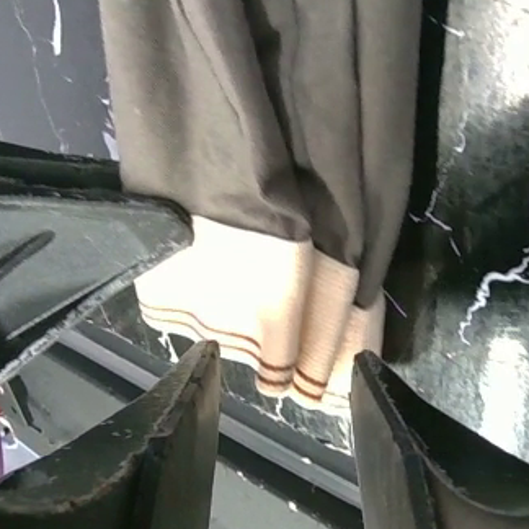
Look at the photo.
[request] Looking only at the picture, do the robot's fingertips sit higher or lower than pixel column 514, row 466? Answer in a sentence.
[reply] In the picture, the robot's fingertips appear higher than pixel column 514, row 466.
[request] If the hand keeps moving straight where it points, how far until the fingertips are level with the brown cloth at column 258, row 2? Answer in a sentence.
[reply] Ignoring sideways offset, the brown cloth at column 258, row 2 is ahead of the fingertips along the gripper's pointing direction by 3.6 cm.
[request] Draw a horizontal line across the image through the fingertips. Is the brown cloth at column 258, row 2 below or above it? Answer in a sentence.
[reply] In the image, the brown cloth at column 258, row 2 is above the fingertips.
